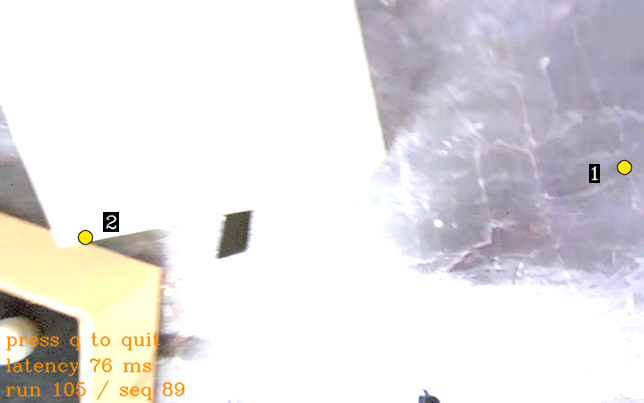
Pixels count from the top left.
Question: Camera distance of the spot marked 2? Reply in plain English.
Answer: I'd estimate 115 mm.

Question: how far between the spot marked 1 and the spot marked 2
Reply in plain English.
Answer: About 138 mm apart.

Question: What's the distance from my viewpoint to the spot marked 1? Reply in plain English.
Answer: Approximately 100 mm.

